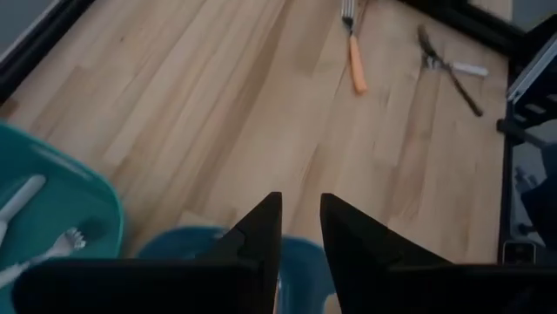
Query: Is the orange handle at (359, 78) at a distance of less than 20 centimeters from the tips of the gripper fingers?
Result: No
